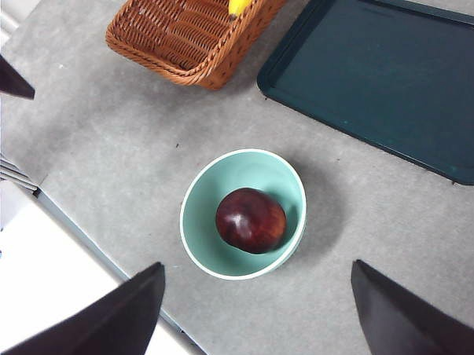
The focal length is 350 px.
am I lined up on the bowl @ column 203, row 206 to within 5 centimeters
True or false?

False.

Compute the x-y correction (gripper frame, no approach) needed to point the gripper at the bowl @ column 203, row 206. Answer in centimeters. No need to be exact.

Left by 6 centimeters, down by 8 centimeters.

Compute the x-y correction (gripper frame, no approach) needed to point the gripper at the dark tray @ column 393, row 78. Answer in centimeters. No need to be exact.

Right by 14 centimeters, up by 4 centimeters.

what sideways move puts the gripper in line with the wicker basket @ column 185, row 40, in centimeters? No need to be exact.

Left by 10 centimeters.

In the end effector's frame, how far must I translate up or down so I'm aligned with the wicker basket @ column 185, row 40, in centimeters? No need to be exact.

Up by 8 centimeters.

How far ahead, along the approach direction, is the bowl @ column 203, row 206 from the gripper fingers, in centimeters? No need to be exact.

22 centimeters.

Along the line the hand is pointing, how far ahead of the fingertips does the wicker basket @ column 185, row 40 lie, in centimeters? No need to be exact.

42 centimeters.

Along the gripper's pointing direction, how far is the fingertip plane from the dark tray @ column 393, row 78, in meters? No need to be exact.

0.27 meters.

